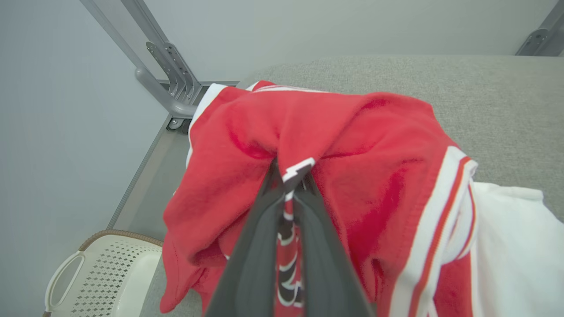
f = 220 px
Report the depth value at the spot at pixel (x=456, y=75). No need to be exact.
23 cm
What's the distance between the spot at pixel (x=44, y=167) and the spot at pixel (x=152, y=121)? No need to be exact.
26 cm
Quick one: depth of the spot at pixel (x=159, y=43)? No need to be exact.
54 cm
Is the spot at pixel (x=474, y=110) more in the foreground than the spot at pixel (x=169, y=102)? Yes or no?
yes
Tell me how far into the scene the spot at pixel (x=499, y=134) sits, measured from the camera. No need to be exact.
18 cm
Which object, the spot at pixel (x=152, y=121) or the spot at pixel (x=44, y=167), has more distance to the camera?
the spot at pixel (x=152, y=121)
